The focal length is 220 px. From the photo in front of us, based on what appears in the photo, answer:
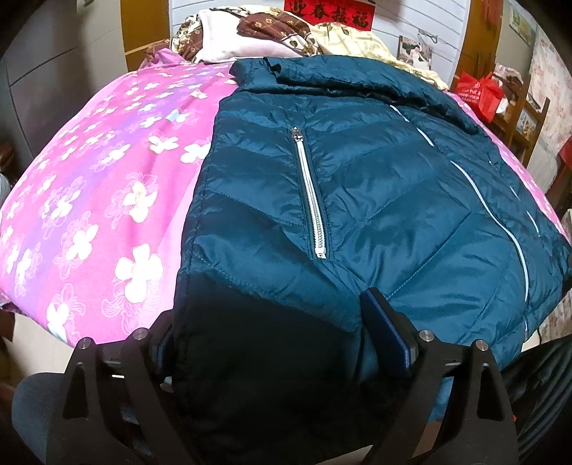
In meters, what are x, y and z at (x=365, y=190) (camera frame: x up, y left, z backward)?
(0.032, -0.060, -0.150)

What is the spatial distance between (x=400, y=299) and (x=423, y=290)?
0.63 inches

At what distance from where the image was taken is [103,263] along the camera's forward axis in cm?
12.5

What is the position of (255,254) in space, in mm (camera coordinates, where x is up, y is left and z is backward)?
(-10, 14, -113)

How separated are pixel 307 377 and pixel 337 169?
0.147 m

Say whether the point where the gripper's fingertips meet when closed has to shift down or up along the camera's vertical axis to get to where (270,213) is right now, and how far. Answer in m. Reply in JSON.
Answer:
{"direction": "up", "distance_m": 0.048}

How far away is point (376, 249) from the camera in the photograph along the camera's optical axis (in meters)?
0.122

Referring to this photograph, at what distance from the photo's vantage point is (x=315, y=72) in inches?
10.31

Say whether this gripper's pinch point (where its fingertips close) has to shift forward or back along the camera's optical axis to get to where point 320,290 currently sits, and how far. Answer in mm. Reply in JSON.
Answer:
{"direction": "back", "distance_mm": 23}

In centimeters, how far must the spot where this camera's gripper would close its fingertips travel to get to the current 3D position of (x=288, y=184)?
7.3

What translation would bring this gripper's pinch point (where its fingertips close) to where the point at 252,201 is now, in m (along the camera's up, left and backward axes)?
(0.056, 0.019, -0.008)

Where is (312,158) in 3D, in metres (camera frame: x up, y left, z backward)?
(0.064, -0.024, -0.177)

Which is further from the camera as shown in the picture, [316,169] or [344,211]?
[316,169]

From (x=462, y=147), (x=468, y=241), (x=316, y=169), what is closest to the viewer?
(x=468, y=241)

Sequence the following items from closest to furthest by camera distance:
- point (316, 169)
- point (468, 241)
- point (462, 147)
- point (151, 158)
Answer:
point (468, 241)
point (316, 169)
point (151, 158)
point (462, 147)

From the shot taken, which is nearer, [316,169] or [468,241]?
[468,241]

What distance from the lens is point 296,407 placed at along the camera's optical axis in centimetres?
6.9

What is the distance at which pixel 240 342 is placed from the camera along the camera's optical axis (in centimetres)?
8.7

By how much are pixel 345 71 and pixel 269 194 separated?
0.965 feet

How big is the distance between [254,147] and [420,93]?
1.112 feet

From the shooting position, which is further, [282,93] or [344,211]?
[282,93]

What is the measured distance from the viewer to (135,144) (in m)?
0.222

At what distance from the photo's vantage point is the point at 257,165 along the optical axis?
0.528 ft

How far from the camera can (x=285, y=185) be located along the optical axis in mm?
151

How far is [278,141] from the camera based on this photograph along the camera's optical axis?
189 mm

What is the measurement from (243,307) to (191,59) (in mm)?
1027

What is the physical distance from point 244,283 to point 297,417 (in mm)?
68
